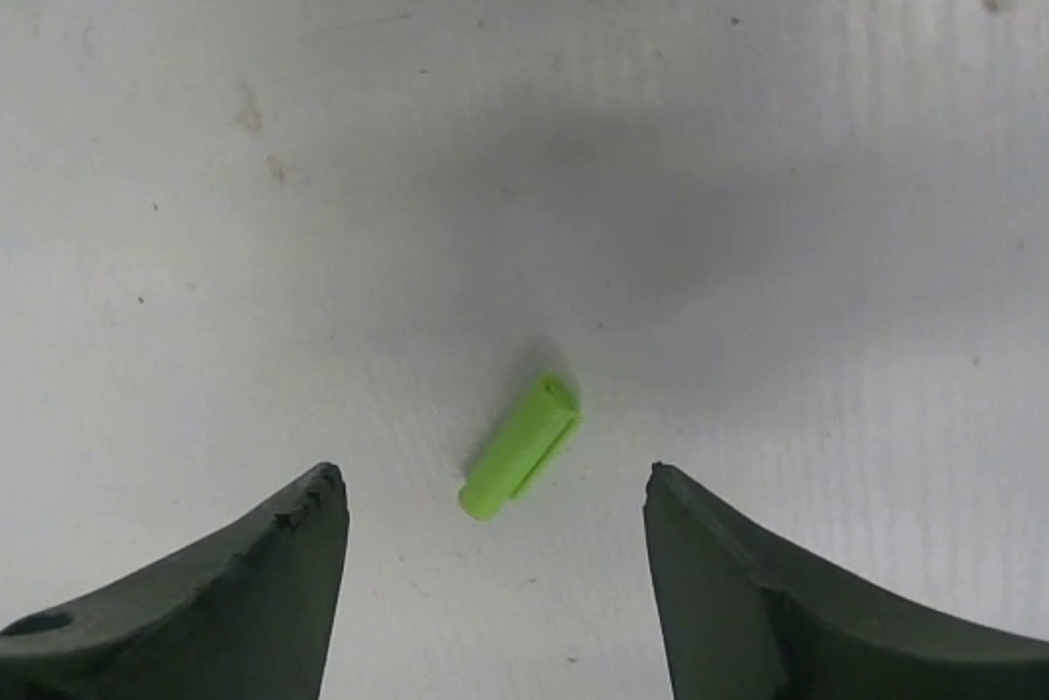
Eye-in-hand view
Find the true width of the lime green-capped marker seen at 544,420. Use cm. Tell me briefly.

I'd say 1.4 cm.

